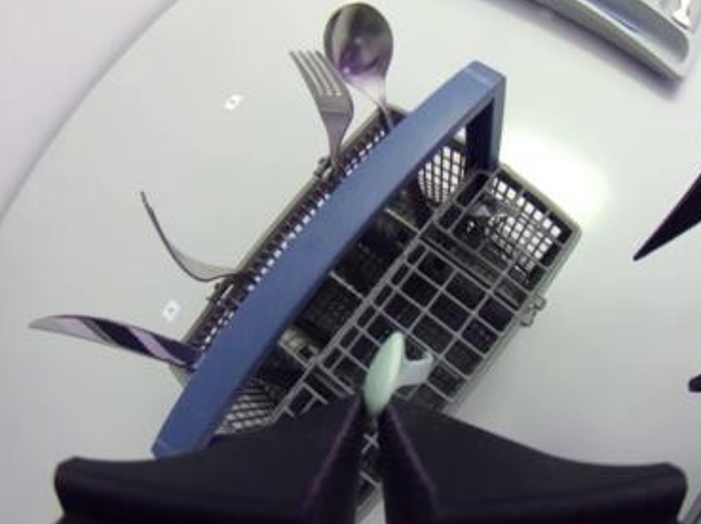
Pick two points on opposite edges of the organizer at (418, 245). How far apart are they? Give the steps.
Actual span ≈ 14.8 cm
Edges: (278, 219), (466, 390)
Span in pixels = √((466 - 278)² + (390 - 219)²) = 254 px
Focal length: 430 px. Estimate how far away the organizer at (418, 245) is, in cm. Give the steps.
Depth = focal length · actual span / span in pixels = 430 · 14.8 / 254 = 25.1 cm
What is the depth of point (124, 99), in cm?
46.6
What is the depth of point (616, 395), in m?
0.31
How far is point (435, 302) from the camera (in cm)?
22.8
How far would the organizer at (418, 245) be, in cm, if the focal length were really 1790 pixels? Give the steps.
Depth = focal length · actual span / span in pixels = 1790 · 14.8 / 254 = 104.3 cm
